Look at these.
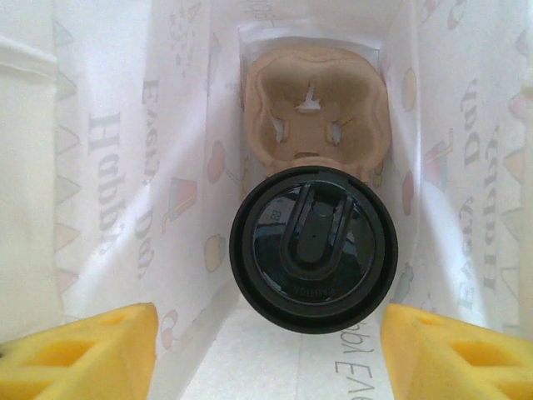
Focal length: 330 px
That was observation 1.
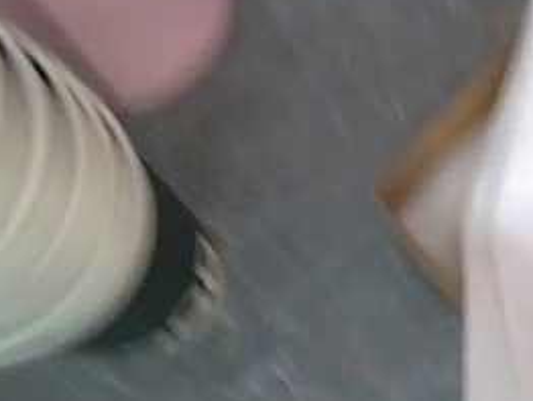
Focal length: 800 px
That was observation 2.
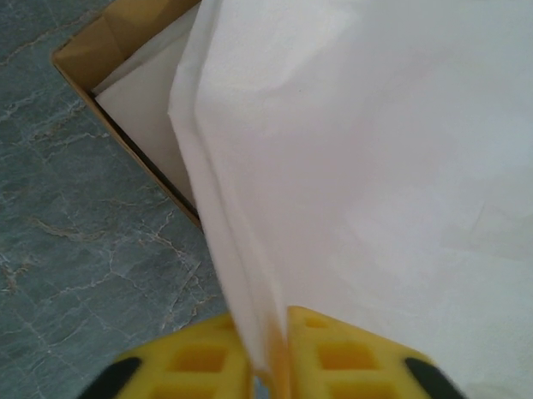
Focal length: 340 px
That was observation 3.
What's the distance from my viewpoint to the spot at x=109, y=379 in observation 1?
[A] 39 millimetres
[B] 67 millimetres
[B]
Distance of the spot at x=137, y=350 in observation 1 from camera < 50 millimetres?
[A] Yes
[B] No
[B]
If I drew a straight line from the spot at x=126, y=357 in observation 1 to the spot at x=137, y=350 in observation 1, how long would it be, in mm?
6 millimetres
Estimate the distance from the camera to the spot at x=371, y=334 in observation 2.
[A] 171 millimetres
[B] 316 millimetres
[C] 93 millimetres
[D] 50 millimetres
[B]
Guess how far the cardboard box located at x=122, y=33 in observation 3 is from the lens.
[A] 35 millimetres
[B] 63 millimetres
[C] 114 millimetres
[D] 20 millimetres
[C]
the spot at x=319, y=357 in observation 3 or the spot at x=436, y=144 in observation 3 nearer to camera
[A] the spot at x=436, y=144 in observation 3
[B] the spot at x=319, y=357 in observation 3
[B]
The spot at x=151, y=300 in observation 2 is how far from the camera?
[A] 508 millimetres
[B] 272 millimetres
[B]
